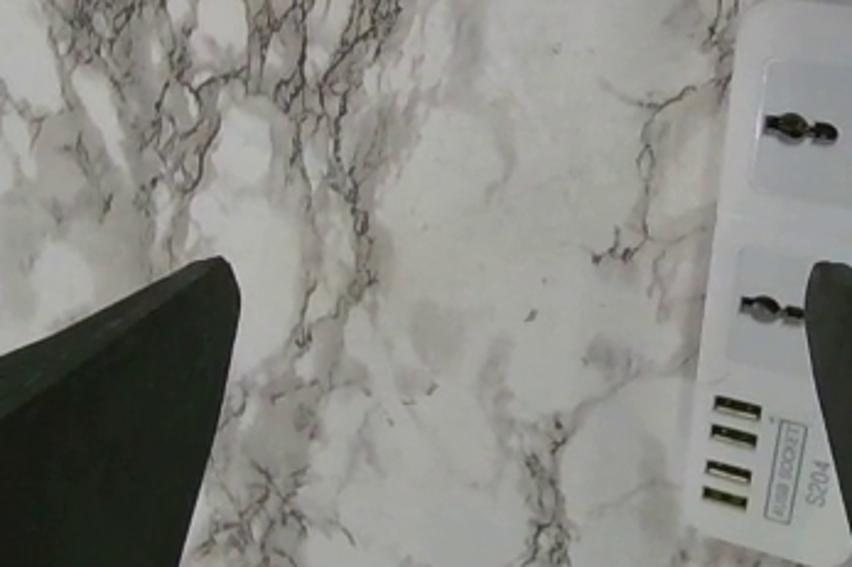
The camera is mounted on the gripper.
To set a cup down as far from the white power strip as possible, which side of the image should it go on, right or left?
Left
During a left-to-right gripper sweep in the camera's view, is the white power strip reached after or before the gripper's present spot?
After
